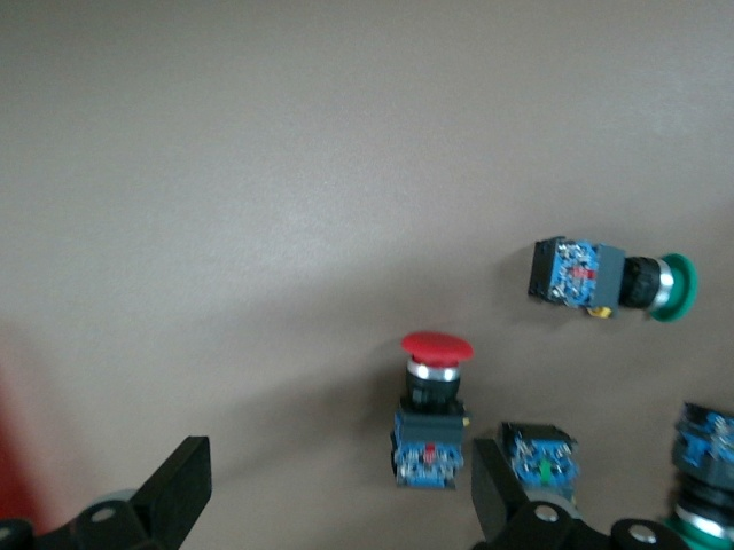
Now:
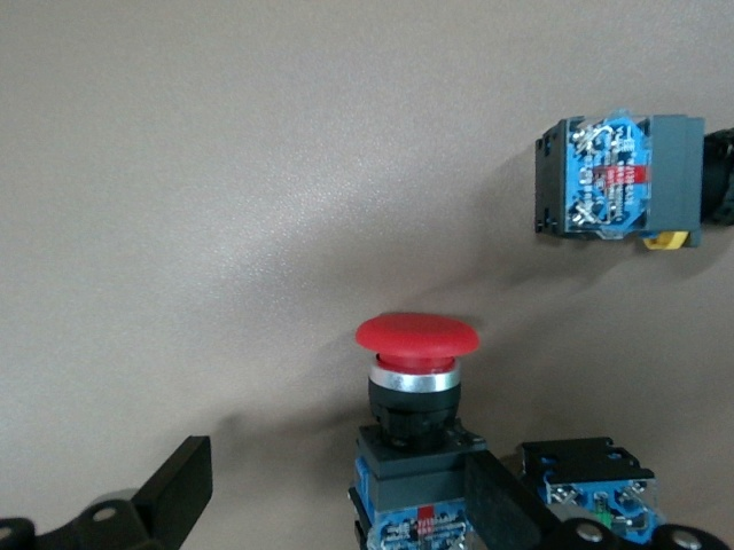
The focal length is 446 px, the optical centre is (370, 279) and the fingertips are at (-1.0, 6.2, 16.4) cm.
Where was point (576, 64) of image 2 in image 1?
[563, 202]
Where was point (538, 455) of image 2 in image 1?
[510, 427]
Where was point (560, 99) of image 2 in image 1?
[552, 220]
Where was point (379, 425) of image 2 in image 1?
[409, 396]
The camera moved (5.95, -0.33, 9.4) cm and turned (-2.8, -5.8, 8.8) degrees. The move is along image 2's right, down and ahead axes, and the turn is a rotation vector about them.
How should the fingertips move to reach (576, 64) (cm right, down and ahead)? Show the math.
In image 1: (563, 202)
Lens distortion: small
With the camera's turn undone = (563, 202) rotated by (2.8, 5.8, -8.8) degrees = (605, 141)
Shift in y = 141 - 64 = 77 px
Pixels from centre = 141 - 279 = -138 px
Depth = (focal length × move down - pixels from centre × move ahead) / shift = (446 × (-0.33) - (-138) × 9.4) / 77 = (-147.18 - (-1297.2)) / 77 = 1150.02 / 77 = 14.9 cm
Right of the camera ≈ 7.0 cm
Down from the camera ≈ -7.3 cm
From the fingertips = (right, down, depth) - fingertips = (7.0, -7.3, 14.9) - (-1.0, 6.2, 16.4) = (8.0, -13.5, -1.5) cm
Between the fingers? no
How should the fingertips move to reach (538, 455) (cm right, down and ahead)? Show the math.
In image 1: (510, 427)
Lens distortion: small
With the camera's turn undone = (510, 427) rotated by (2.8, 5.8, -8.8) degrees = (579, 382)
Shift in y = 382 - 455 = -73 px
Pixels from centre = 382 - 279 = 103 px
Depth = (focal length × move down - pixels from centre × move ahead) / shift = (446 × (-0.33) - 103 × 9.4) / (-73) = (-147.18 - 968.2) / (-73) = -1115.38 / (-73) = 15.3 cm
Right of the camera = (x - centre x) × depth / focal length = (538 - 370) × 15.3 / 446 = 5.8 cm
Down from the camera = (y - centre y) × depth / focal length = (455 - 279) × 15.3 / 446 = 6.0 cm
From the fingertips = (right, down, depth) - fingertips = (5.8, 6.0, 15.3) - (-1.0, 6.2, 16.4) = (6.8, -0.2, -1.1) cm
Between the fingers? no
